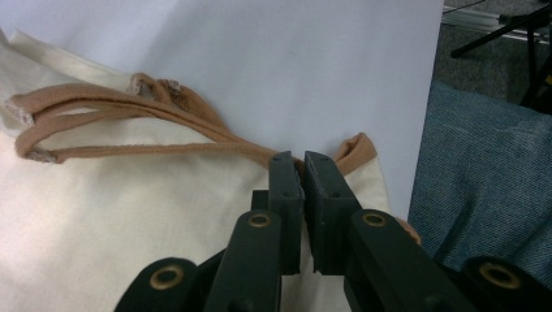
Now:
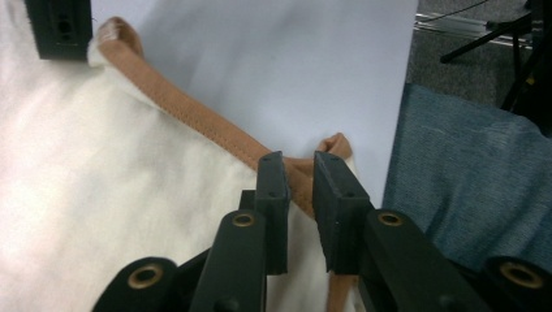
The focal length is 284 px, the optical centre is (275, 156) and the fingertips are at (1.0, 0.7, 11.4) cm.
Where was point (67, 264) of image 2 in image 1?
[75, 274]
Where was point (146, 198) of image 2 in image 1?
[158, 204]
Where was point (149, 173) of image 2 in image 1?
[161, 177]
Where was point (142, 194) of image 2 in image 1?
[154, 199]
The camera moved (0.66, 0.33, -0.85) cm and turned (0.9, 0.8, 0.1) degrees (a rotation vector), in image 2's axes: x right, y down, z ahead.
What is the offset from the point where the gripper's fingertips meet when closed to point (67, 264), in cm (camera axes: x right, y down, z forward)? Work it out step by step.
In image 1: (75, 274)
Lens distortion: small
Without the rotation = (75, 274) rotated by (-0.9, -0.8, -0.1) degrees = (68, 281)
Shift in y = 281 - 264 = 17 px
Pixels from centre = 281 - 156 = 125 px
Depth = (focal length * move down - pixels from centre * move ahead) / shift = (284 * 0.33 - 125 * (-0.85)) / 17 = (93.72 - (-106.25)) / 17 = 199.97 / 17 = 11.8 cm
Right of the camera: about -8.8 cm
Down from the camera: about 4.6 cm
From the fingertips = (right, down, depth) - fingertips = (-8.8, 4.6, 11.8) - (1.0, 0.7, 11.4) = (-9.8, 3.9, 0.4) cm
Would closing now pinch that exact spot? no
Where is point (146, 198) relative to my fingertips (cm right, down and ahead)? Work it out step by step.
In image 1: (158, 204)
Lens distortion: small
Without the rotation = (158, 204) rotated by (-0.9, -0.8, -0.1) degrees = (153, 209)
Shift in y = 209 - 198 = 11 px
Pixels from centre = 209 - 156 = 53 px
Depth = (focal length * move down - pixels from centre * move ahead) / shift = (284 * 0.33 - 53 * (-0.85)) / 11 = (93.72 - (-45.05)) / 11 = 138.77 / 11 = 12.6 cm
Right of the camera = (x - centre x) * depth / focal length = (146 - 275) * 12.6 / 284 = -5.7 cm
Down from the camera = (y - centre y) * depth / focal length = (198 - 156) * 12.6 / 284 = 1.9 cm
From the fingertips = (right, down, depth) - fingertips = (-5.7, 1.9, 12.6) - (1.0, 0.7, 11.4) = (-6.7, 1.2, 1.2) cm
Would closing now pinch that exact spot? no
